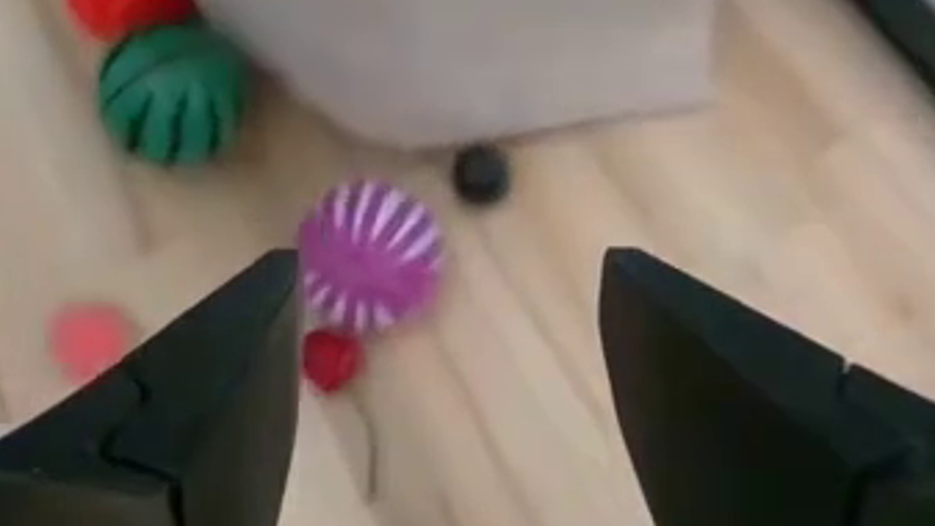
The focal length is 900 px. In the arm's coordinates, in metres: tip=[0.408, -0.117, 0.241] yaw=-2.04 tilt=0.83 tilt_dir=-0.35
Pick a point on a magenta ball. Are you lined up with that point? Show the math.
Magenta ball: pixel (372, 253)
Where the gripper would land if lowered straight down: (498, 483)
Offset right in the image: about -0.041 m
Offset up in the image: about 0.074 m
Image right, in the arm's axes = (cos(yaw), sin(yaw)) = (cos(-2.04), sin(-2.04)) = (-0.452, -0.892)
Image up, in the arm's axes = (-sin(yaw), cos(yaw)) = (0.892, -0.452)
Move = offset right * image right + offset up * image up = -0.041 * (-0.452, -0.892) + 0.074 * (0.892, -0.452) = (0.085, 0.003) m
New position = tip + move = (0.408, -0.117) + (0.085, 0.003) = (0.493, -0.114) m
Length of the move = sqrt(0.085^2 + 0.003^2) = 0.085 m
Lined up (within 0.02 m)? 0.085 >= 0.02, so no
